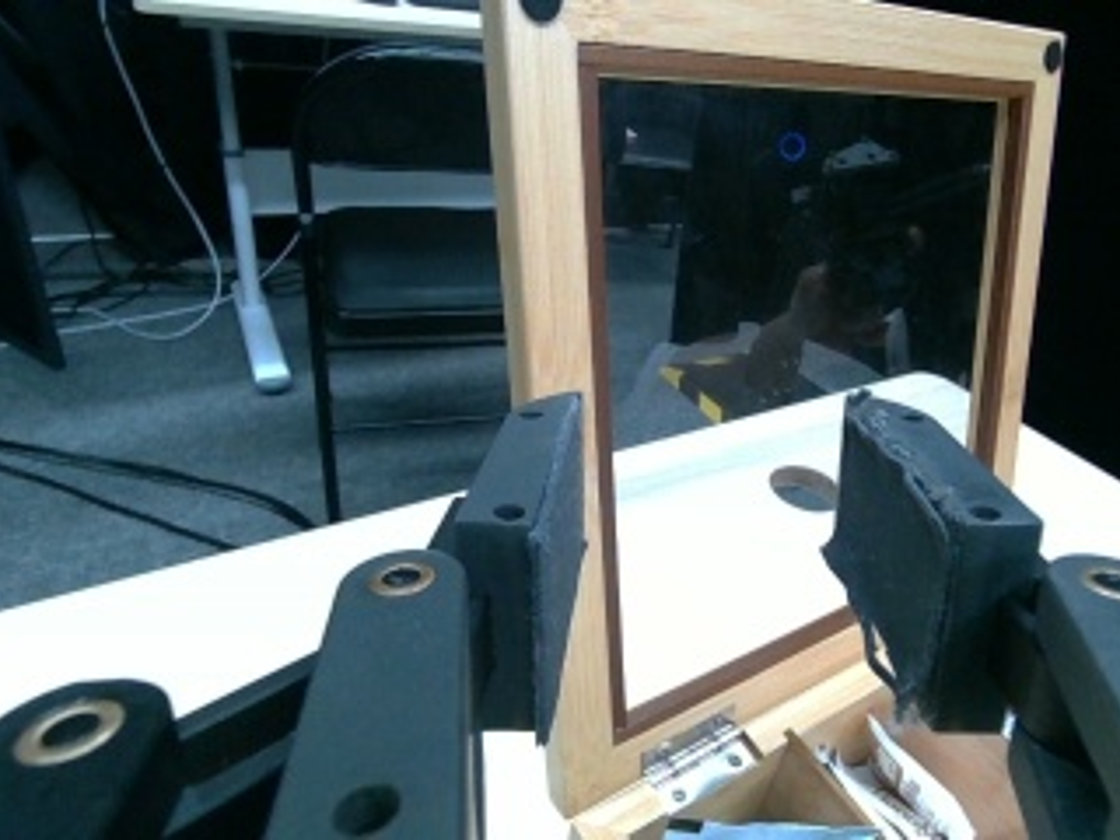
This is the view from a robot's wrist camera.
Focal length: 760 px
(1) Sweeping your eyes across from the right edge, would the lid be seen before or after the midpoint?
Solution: before
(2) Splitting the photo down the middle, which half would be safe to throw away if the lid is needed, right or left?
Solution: left
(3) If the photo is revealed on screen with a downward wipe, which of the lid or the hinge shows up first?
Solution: the lid
